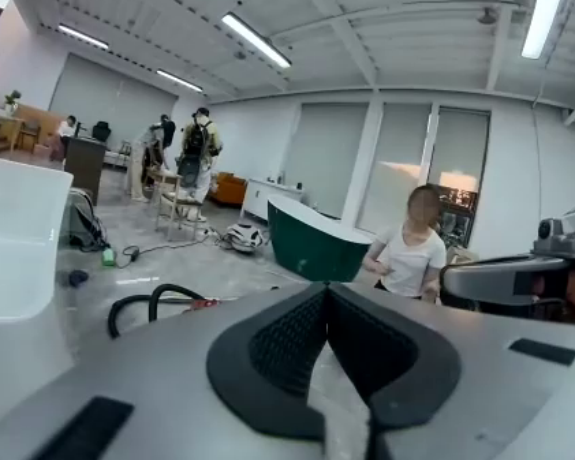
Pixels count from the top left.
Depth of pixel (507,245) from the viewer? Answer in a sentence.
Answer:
From where the picture was taken, pixel (507,245) is about 1.82 m away.
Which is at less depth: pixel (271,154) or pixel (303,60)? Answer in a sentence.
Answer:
Between pixel (271,154) and pixel (303,60), the one closer to the camera is pixel (303,60).
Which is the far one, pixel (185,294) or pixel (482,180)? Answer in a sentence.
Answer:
Seen from the camera, of pixel (185,294) and pixel (482,180) the further one is pixel (482,180).
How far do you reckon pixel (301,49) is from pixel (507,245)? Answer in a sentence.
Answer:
distance from pixel (301,49) to pixel (507,245) is roughly 4.18 m
